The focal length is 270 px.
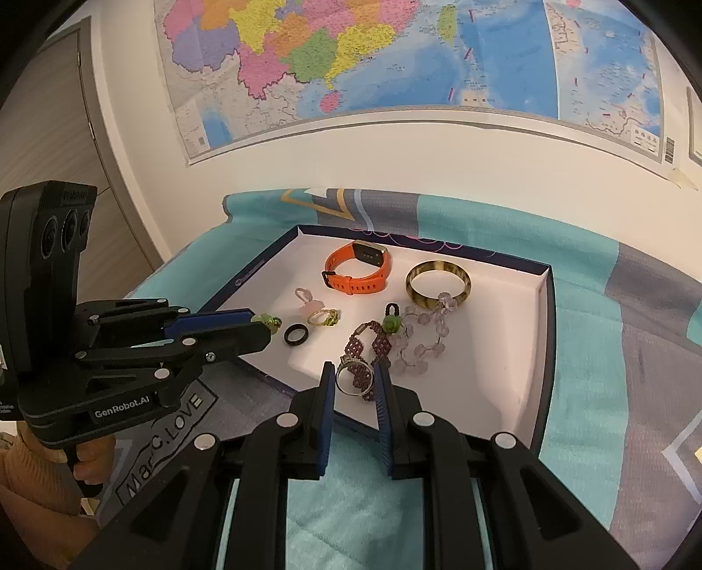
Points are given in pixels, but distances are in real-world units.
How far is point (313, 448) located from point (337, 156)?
1.212 ft

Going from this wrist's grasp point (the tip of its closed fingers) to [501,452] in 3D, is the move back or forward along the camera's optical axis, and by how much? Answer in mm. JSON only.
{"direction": "back", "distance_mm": 70}

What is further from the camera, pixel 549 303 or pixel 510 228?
pixel 510 228

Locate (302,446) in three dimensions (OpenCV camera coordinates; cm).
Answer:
(-1.5, 4.3, 7.2)

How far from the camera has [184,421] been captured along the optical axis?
7.26 inches

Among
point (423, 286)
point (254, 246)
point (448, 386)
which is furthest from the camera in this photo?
point (254, 246)

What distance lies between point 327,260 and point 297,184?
0.22 m

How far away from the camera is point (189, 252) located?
0.43 meters

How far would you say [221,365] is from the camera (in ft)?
0.73

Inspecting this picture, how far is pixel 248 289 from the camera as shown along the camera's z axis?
0.28 meters

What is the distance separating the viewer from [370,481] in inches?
5.40

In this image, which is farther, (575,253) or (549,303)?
(575,253)

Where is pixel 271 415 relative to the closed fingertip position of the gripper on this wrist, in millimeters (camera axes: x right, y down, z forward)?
(-61, 47, 53)

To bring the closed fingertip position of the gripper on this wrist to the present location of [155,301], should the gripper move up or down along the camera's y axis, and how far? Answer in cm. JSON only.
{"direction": "up", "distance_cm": 3.8}

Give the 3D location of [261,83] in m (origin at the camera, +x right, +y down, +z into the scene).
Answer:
(-0.145, -0.350, 0.301)

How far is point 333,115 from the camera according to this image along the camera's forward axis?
29.7 cm

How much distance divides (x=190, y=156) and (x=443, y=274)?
68.1 centimetres

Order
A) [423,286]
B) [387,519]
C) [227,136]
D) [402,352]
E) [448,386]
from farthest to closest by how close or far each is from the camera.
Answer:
[227,136], [423,286], [402,352], [448,386], [387,519]

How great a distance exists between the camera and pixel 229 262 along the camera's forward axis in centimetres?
36.0

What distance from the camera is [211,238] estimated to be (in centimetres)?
45.4

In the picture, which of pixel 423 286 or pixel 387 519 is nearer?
pixel 387 519

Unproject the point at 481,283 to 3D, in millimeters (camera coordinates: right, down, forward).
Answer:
(123, -20, 236)

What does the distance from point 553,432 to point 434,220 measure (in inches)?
10.17

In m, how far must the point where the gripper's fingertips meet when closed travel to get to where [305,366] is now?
0.09

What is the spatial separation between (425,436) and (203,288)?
0.34 meters

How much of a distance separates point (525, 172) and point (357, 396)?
0.28m

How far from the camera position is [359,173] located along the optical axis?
13.47 inches
